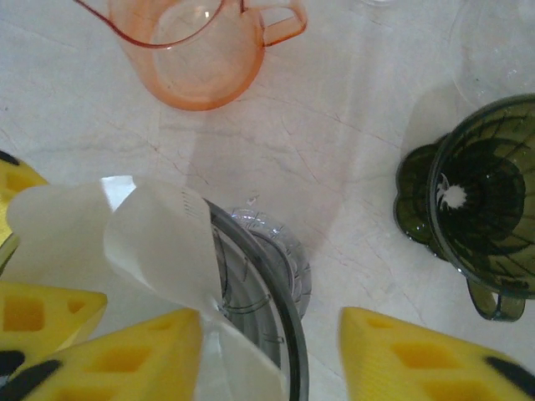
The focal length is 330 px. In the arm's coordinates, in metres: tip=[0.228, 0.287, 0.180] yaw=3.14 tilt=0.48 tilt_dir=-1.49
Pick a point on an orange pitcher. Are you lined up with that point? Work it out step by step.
Orange pitcher: at (194, 50)
Going straight down, the gripper lands at: (276, 251)
Offset right in the picture ≈ -0.063 m
Offset up in the picture ≈ 0.160 m
Picture right, in the arm's axes = (cos(yaw), sin(yaw)) = (cos(3.14), sin(3.14)) = (-1.000, 0.002)
Picture up, in the arm's axes = (-sin(yaw), cos(yaw)) = (-0.002, -1.000)
Move = offset right × picture right + offset up × picture up = -0.063 × (-1.000, 0.002) + 0.160 × (-0.002, -1.000) = (0.063, -0.160) m
New position = tip + move = (0.228, 0.287) + (0.063, -0.160) = (0.291, 0.127) m
Length of the move = √(0.063² + (-0.160)²) = 0.172 m
Lined up (within 0.02 m)? 0.172 ≥ 0.02, so no
